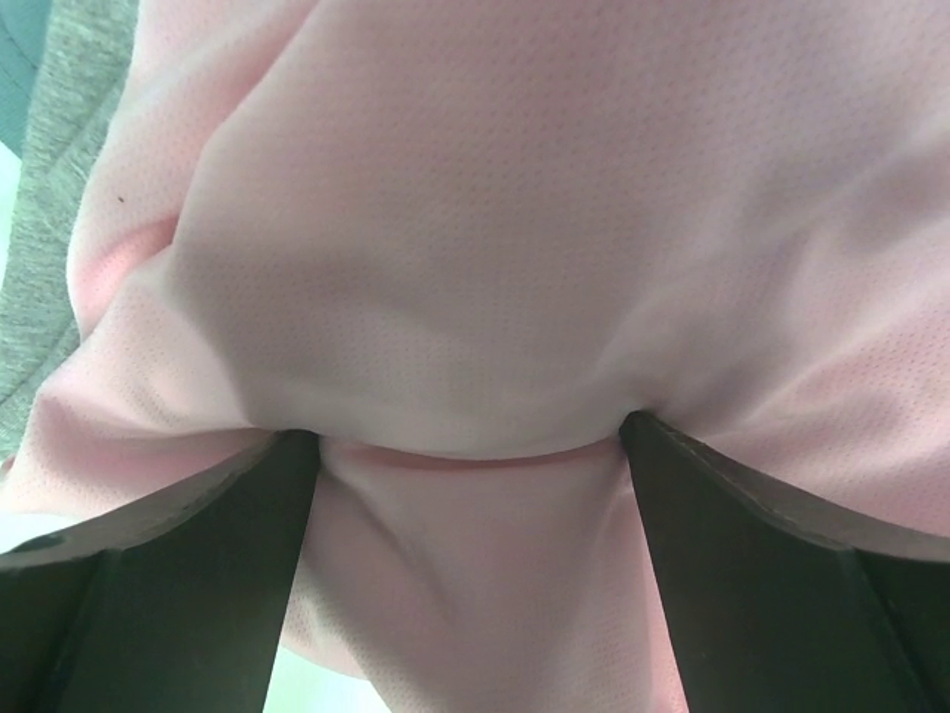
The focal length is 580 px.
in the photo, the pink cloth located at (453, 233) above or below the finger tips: Above.
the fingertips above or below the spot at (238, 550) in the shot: Above.
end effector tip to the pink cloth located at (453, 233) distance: 2.5 inches.
